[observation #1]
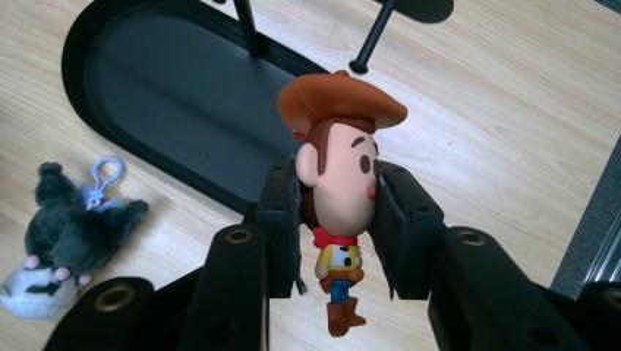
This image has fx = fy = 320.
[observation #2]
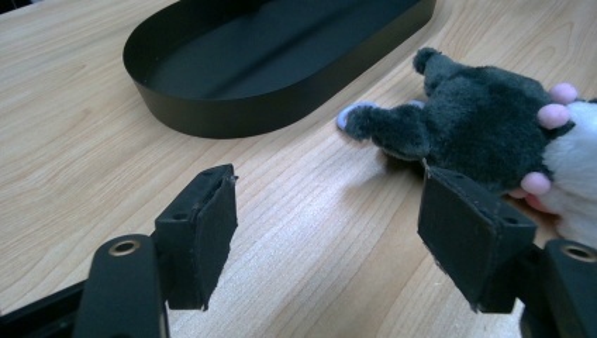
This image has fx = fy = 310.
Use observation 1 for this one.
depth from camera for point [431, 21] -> 0.332 m.
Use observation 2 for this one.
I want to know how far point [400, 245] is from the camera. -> 0.146 m.
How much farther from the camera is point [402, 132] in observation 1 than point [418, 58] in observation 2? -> 0.133 m.
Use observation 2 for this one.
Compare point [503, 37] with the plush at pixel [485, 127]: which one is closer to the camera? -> The plush at pixel [485, 127].
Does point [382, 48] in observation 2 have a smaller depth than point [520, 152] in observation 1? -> Yes.
